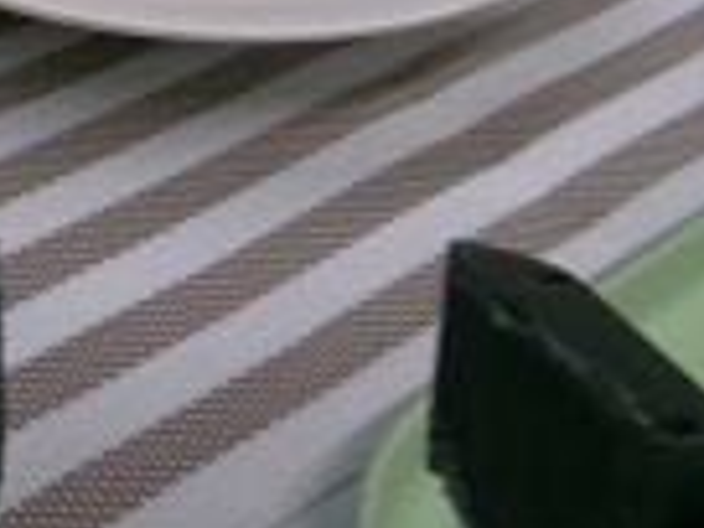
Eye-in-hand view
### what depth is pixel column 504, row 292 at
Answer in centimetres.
9.4

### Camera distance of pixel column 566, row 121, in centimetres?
25.4

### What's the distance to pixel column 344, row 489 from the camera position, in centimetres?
18.4

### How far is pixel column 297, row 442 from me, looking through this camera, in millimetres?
188

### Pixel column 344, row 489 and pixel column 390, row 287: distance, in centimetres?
4.4

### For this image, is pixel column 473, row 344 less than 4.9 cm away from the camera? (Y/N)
N

